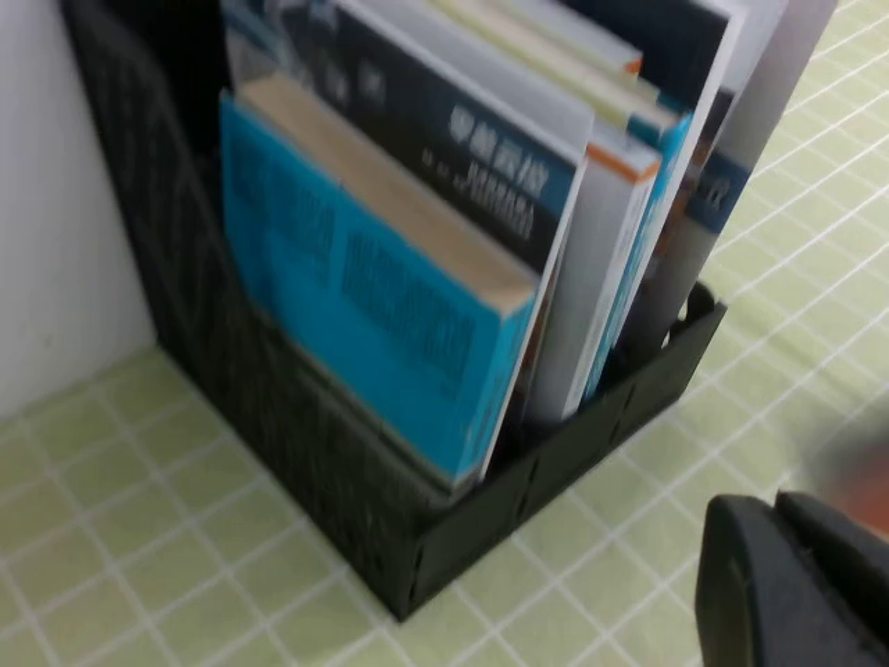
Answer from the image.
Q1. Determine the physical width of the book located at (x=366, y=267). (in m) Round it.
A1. I'd estimate 0.18 meters.

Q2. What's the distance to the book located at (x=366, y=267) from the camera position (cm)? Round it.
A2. The book located at (x=366, y=267) sits about 36 centimeters away.

